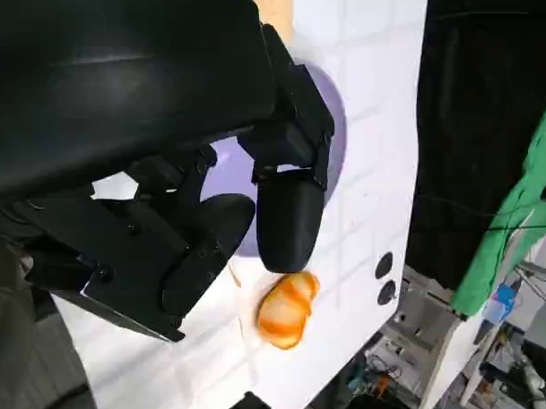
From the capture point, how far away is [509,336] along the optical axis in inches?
76.75

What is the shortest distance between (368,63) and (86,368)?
43.5 cm

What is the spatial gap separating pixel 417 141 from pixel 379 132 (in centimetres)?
12.7

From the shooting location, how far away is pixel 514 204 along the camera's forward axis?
791 millimetres

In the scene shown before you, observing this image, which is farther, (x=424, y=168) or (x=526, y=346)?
(x=526, y=346)

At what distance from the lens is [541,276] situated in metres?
1.203

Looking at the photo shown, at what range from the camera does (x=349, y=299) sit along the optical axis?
59.3cm

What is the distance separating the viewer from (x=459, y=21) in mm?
752

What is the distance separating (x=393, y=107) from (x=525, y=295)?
5.442 feet

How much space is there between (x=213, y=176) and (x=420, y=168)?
0.743 meters

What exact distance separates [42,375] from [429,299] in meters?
1.093

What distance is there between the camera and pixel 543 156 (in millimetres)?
790

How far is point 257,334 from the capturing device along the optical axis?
45.1 centimetres

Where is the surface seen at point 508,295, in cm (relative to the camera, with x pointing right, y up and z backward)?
(77.4, -30.2, -112.8)

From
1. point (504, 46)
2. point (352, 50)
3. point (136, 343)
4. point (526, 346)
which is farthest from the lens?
point (526, 346)

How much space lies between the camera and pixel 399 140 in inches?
21.04

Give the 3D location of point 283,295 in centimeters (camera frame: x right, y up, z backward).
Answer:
(1.3, -11.1, -42.7)

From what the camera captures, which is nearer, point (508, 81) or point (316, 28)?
point (316, 28)

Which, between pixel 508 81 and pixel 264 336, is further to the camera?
pixel 508 81

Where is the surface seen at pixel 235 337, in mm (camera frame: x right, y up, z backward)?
(-45, -160, -422)

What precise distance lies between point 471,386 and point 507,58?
2.051 metres

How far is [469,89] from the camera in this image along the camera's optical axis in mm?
772

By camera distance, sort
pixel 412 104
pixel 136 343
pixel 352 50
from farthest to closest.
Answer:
pixel 412 104 → pixel 352 50 → pixel 136 343
